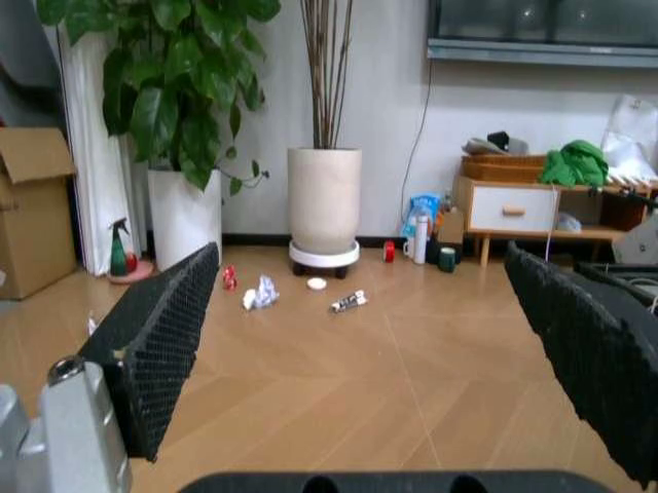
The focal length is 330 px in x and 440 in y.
(1) what is distance of the spot at pixel column 602, row 244 to the camera
Solution: About 2.10 m.
(2) How far away does the spot at pixel column 308, row 114 sit from the point where this was shot?
Solution: About 2.08 m.
(3) Check the photo: how much farther is the spot at pixel column 478, row 218 than the spot at pixel column 195, row 100?
Solution: About 0.35 m.
(4) Tell me how far into the scene the spot at pixel column 465, row 340 sits, measured from the camera.
Solution: About 1.27 m.
(5) Please determine whether the spot at pixel column 119, row 271 is closer to the camera than the spot at pixel column 485, row 88. (Y/N)
Solution: Y.
